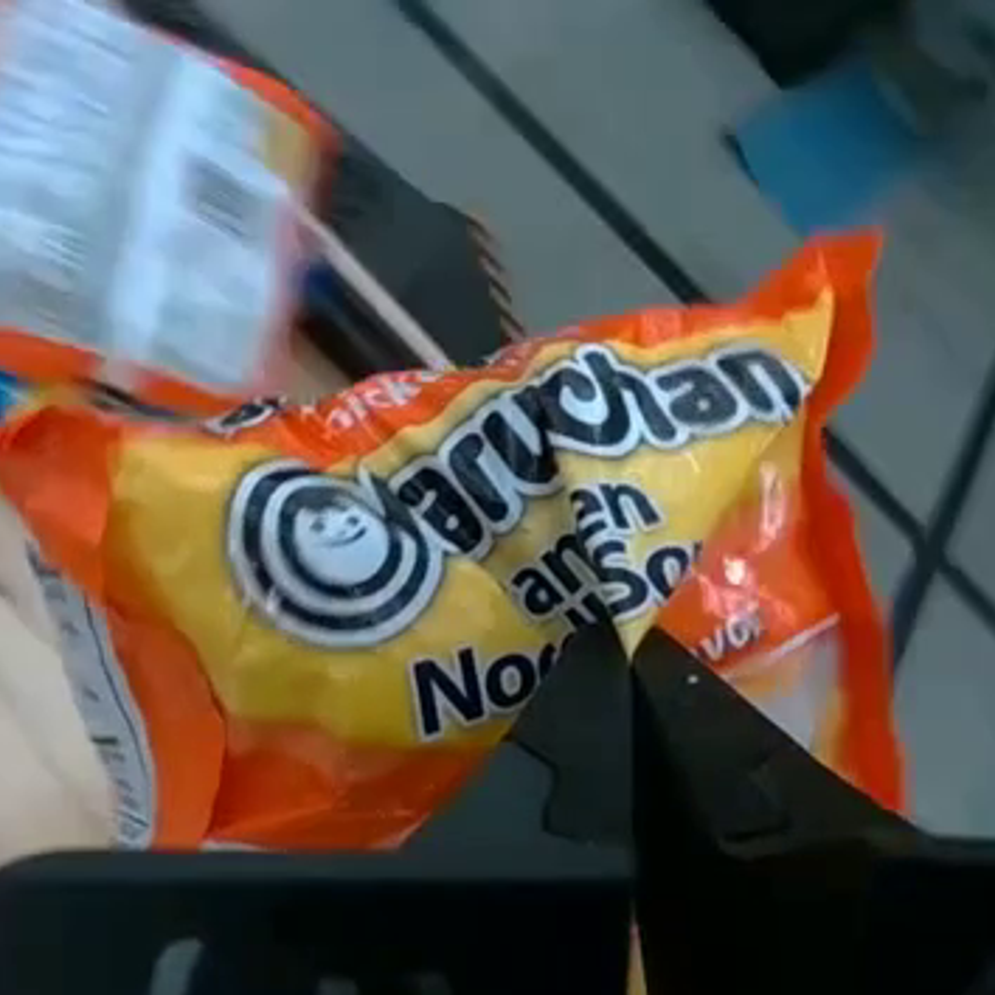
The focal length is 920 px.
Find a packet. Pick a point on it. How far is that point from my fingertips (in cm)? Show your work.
Where the fingertips would meet: pixel (614, 661), depth ~ 10.9 cm
Packet: pixel (327, 571), depth ~ 10.0 cm
Forward = object depth - fingertip depth = 10.0 - 10.9 = -0.9 cm
Right of the fingertips ~ -3.2 cm
Down from the fingertips ~ -1.1 cm
Straight-line distance = sqrt(forward**2 + right**2 + down**2) = sqrt((-0.9)**2 + (-3.2)**2 + (-1.1)**2) = 3.5 cm
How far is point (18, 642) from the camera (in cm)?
25.7
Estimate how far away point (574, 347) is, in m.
0.109
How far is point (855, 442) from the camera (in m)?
1.674
